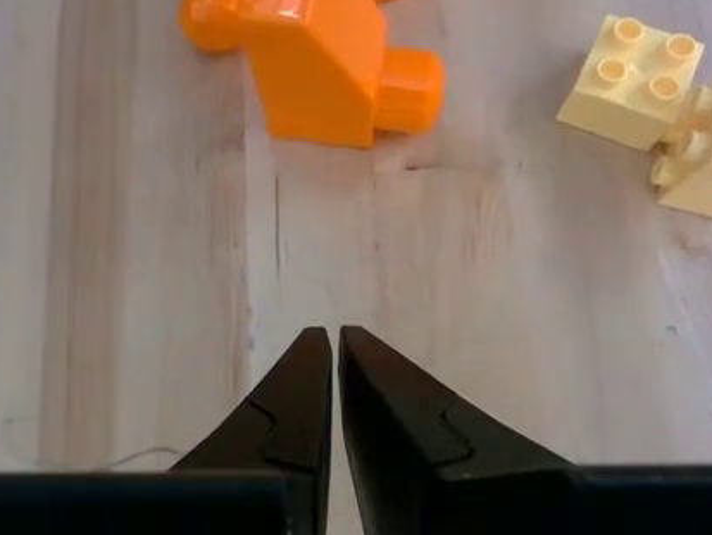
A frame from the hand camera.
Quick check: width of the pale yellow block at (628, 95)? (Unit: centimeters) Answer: roughly 3.1 cm
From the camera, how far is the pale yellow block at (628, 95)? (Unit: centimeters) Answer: roughly 17.5 cm
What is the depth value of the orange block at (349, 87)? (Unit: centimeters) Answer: roughly 16.8 cm
